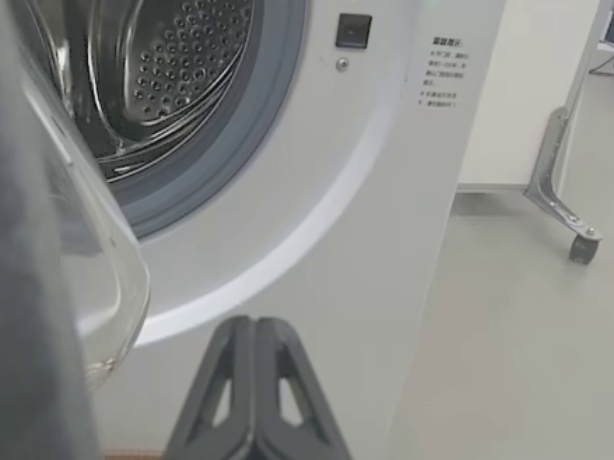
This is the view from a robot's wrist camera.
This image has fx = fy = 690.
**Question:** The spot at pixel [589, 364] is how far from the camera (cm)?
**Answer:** approximately 100.8 cm

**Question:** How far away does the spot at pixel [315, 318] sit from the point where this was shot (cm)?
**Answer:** approximately 53.8 cm

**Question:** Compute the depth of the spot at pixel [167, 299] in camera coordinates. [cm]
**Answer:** approximately 51.4 cm

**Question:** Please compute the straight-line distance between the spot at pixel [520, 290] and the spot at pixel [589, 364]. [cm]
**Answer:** approximately 19.4 cm

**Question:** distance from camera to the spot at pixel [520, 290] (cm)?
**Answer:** approximately 117.2 cm

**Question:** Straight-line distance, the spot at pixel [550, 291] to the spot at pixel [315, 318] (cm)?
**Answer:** approximately 75.6 cm

